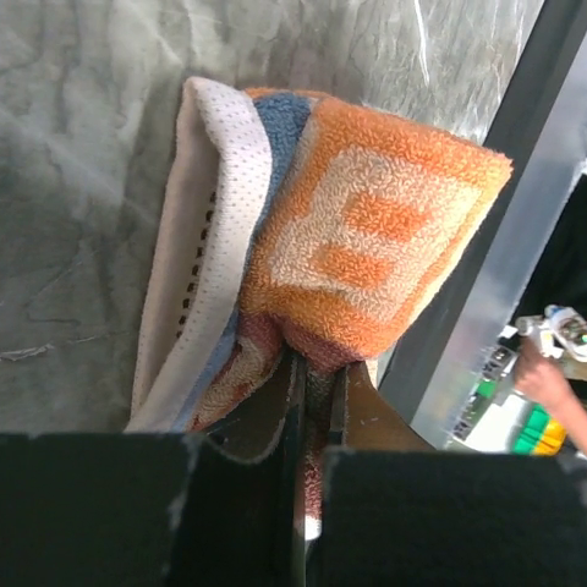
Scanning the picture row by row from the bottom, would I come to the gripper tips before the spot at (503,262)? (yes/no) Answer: yes
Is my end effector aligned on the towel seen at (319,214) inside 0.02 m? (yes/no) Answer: no
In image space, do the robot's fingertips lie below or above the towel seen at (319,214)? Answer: below
